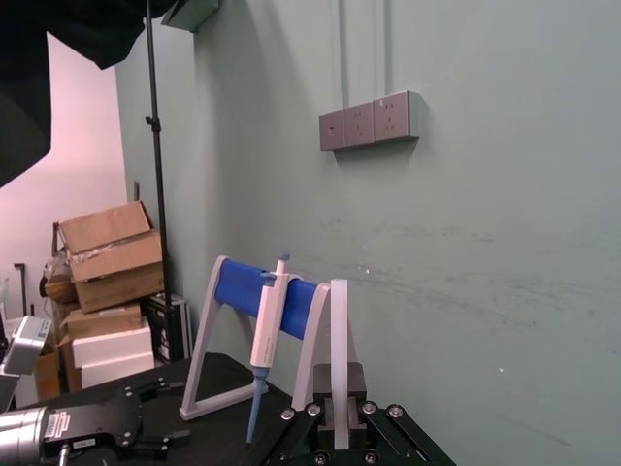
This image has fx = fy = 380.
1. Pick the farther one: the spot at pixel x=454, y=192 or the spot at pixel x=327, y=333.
spot at pixel x=454, y=192
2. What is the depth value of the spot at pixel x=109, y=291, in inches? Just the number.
68.5
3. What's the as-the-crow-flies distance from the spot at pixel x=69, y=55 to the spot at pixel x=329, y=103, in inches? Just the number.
83.1
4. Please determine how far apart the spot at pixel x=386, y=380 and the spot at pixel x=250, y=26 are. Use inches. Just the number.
42.8
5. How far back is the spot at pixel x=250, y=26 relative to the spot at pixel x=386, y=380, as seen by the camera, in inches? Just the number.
11.3
